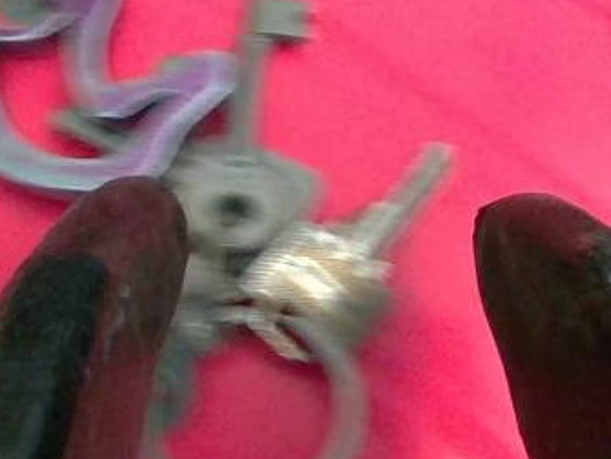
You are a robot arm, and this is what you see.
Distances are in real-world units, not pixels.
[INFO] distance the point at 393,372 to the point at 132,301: 6 cm
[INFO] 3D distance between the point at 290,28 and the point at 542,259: 8 cm
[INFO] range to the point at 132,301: 7 cm
